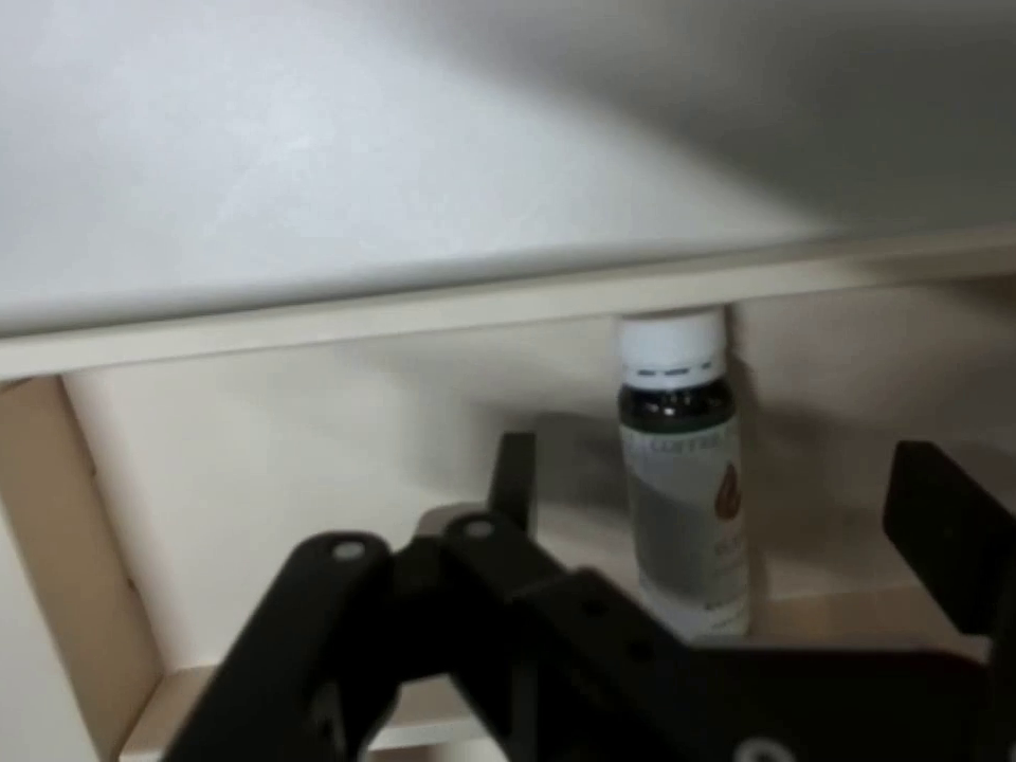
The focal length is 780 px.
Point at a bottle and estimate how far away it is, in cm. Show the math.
Position in the image: (677, 405)
Endpoints: (629, 481), (740, 469)
Apparent span = sqrt((740 - 629)**2 + (481 - 469)**2) = 112 px
Physical span ~ 2.2 cm
Distance = focal length * physical span / apparent span = 780 * 2.2 / 112 = 15.3 cm
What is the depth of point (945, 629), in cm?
17.8
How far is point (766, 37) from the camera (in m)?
0.15
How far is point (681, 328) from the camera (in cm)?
14.4
